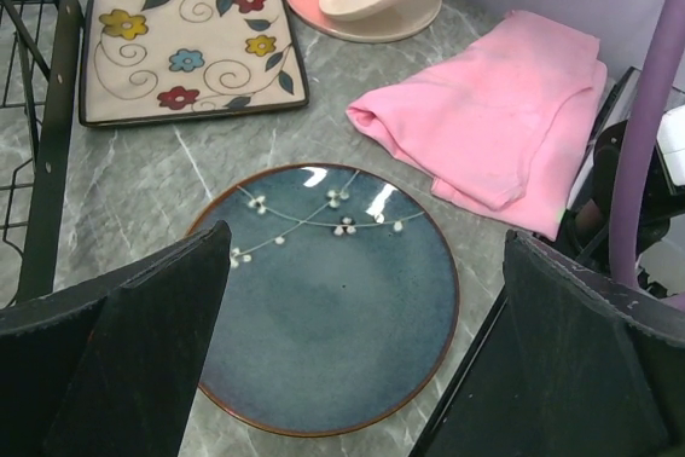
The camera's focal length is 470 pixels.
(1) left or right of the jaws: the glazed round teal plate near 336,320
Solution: left
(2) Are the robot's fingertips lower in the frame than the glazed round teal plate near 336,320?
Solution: no
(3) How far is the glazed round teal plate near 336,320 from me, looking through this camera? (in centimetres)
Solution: 35.7 cm
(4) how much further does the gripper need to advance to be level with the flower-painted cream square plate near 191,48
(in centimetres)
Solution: 34.8 cm
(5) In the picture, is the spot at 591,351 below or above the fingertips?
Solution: below
